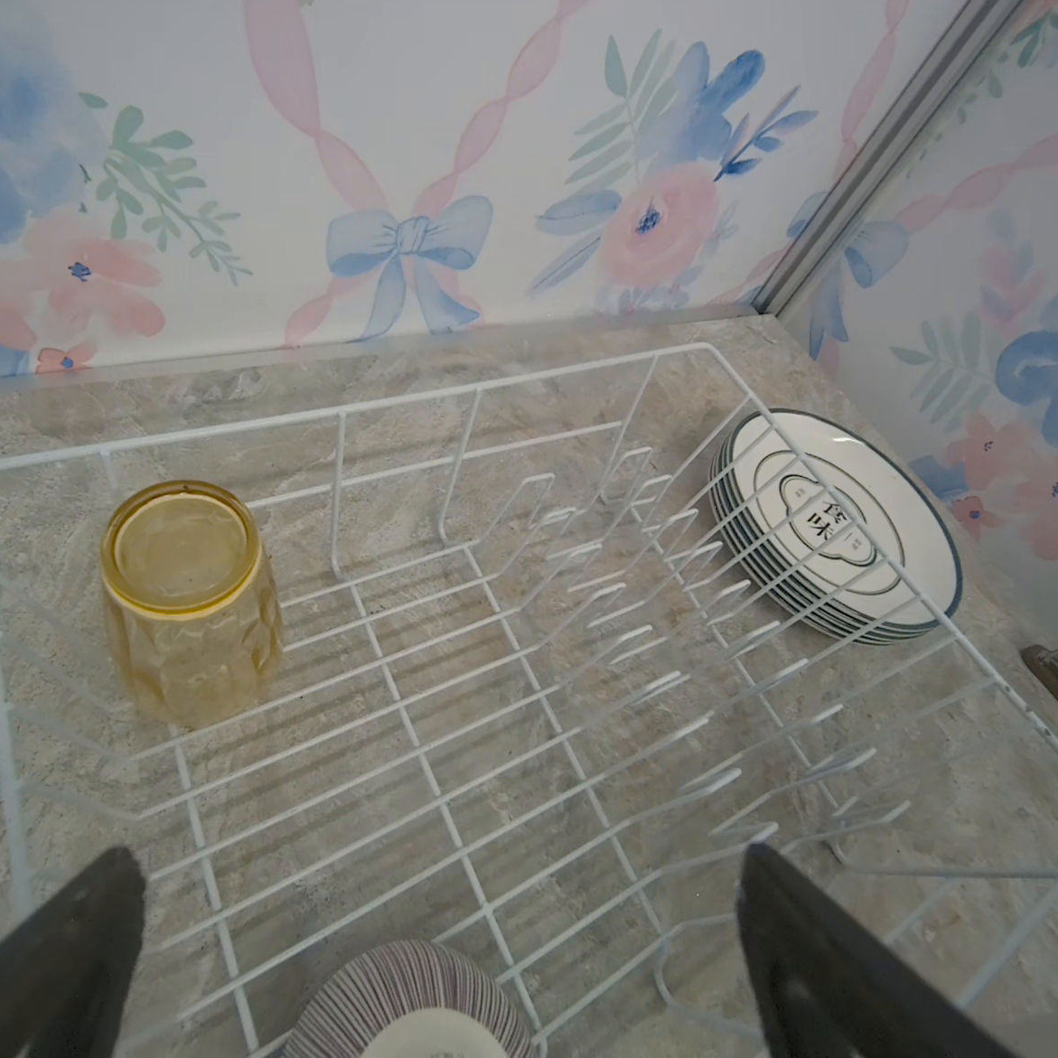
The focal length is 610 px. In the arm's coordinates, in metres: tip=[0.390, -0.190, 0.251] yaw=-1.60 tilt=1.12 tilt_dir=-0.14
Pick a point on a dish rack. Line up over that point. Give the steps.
Dish rack: at (553, 713)
Where the gripper would land: (317, 974)
Offset right in the picture: about 0.121 m
Offset up in the picture: about 0.115 m
Picture right, in the arm's axes = (cos(yaw), sin(yaw)) = (cos(-1.60), sin(-1.60)) = (-0.029, -1.000)
Picture up, in the arm's axes = (-sin(yaw), cos(yaw)) = (1.000, -0.029)
Move = offset right * picture right + offset up * picture up = 0.121 * (-0.029, -1.000) + 0.115 * (1.000, -0.029) = (0.111, -0.124) m
New position = tip + move = (0.390, -0.190) + (0.111, -0.124) = (0.501, -0.314) m
Length of the move = sqrt(0.111^2 + (-0.124)^2) = 0.166 m
Lined up before moving (within 0.02 m)? 0.166 >= 0.02, so no
